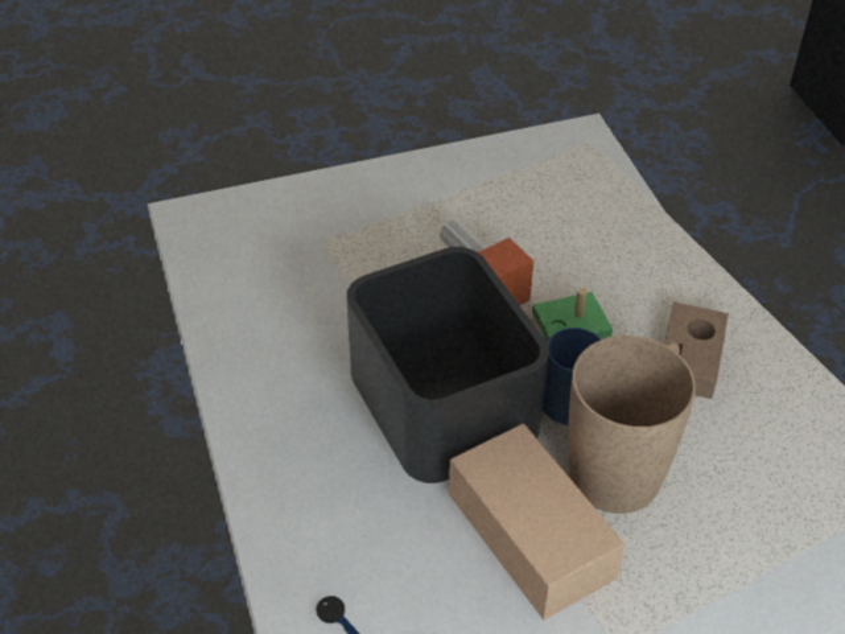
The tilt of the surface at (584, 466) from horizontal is 85 deg.
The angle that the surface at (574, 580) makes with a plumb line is 1 deg.
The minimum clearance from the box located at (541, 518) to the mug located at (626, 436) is 1.5 centimeters.
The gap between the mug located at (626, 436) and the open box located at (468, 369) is 2.8 centimeters.
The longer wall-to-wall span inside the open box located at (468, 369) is 14.6 centimeters.
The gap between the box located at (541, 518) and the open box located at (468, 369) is 0.8 centimeters.
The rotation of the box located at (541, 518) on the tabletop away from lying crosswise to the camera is 59 deg.
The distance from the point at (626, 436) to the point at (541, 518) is 9.4 centimeters.
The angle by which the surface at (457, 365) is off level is 0 deg.
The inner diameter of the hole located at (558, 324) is 1.4 centimeters.
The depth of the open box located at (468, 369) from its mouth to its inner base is 9.6 centimeters.
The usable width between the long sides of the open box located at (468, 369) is 11.6 centimeters.
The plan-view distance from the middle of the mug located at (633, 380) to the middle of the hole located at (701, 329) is 17.3 centimeters.
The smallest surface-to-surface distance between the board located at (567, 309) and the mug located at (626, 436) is 10.3 centimeters.
